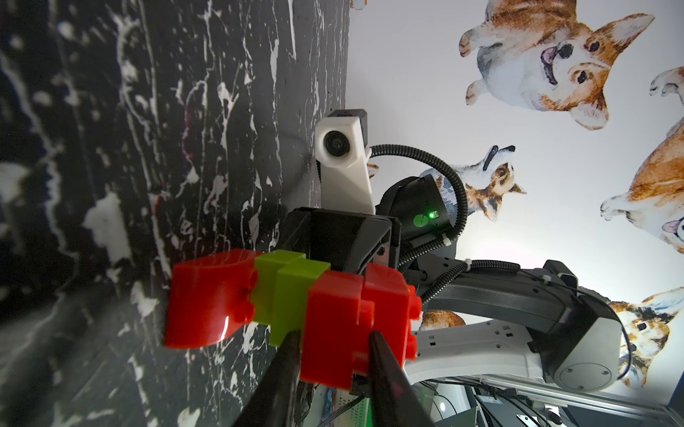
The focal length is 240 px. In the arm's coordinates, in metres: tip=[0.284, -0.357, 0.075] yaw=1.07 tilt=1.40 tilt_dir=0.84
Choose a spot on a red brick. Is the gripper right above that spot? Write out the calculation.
Red brick: at (333, 314)
Spot straight below the gripper: (224, 322)
Offset right in the image ≈ 0.003 m
Offset up in the image ≈ 0.018 m
Image right, in the arm's axes = (cos(yaw), sin(yaw)) = (cos(1.07), sin(1.07)) = (0.480, 0.877)
Image up, in the arm's axes = (-sin(yaw), cos(yaw)) = (-0.877, 0.480)
Move = offset right × image right + offset up × image up = 0.003 × (0.480, 0.877) + 0.018 × (-0.877, 0.480) = (-0.014, 0.011) m
New position = tip + move = (0.284, -0.357) + (-0.014, 0.011) = (0.270, -0.346) m
Length of the move = √((-0.014)² + 0.011²) = 0.018 m
Lined up (within 0.02 m)? 0.018 < 0.02, so yes
